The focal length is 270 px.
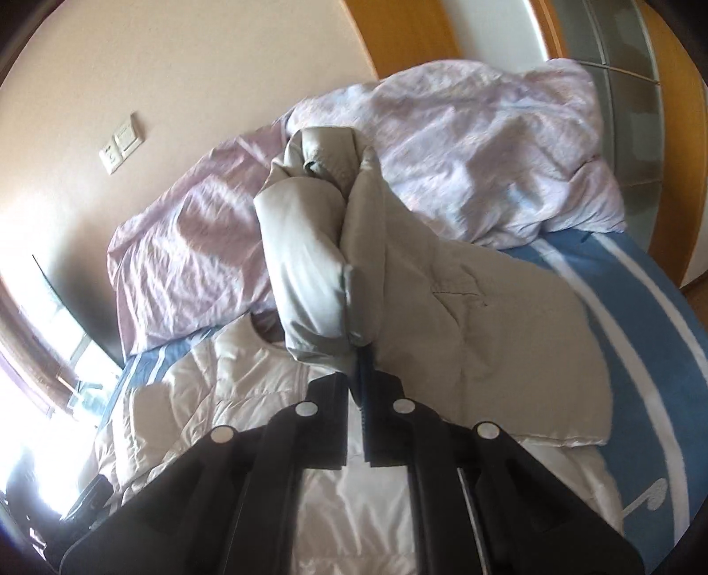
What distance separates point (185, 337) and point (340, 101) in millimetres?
526

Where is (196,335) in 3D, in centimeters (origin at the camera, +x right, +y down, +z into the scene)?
(-30.2, 9.3, 45.4)

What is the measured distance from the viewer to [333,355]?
10.2cm

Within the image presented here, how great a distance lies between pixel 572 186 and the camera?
300mm

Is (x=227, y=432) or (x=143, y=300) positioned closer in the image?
(x=227, y=432)

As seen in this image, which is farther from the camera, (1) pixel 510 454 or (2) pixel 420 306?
(2) pixel 420 306

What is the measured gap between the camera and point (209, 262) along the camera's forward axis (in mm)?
410

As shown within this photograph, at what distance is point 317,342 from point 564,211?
1.459ft

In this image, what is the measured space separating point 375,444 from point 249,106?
0.563 metres

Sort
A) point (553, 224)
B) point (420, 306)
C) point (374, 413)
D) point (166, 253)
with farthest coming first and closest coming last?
point (166, 253)
point (553, 224)
point (420, 306)
point (374, 413)

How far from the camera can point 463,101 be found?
30.6 centimetres

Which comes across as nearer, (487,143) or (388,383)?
(388,383)

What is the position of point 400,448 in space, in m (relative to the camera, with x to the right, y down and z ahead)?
(0.013, 0.045, 0.066)

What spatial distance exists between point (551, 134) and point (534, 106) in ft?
0.163

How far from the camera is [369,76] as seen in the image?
0.375 meters

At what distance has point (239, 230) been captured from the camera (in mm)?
430

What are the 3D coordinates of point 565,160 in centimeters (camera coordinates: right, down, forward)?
(33.0, -19.8, 29.4)

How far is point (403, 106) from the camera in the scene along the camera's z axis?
314 millimetres

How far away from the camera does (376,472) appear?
0.179 m

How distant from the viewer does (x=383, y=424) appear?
0.238ft

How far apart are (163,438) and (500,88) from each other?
71.3 centimetres

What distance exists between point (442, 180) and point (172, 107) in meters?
0.568

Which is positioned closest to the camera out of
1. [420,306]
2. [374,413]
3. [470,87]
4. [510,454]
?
[510,454]
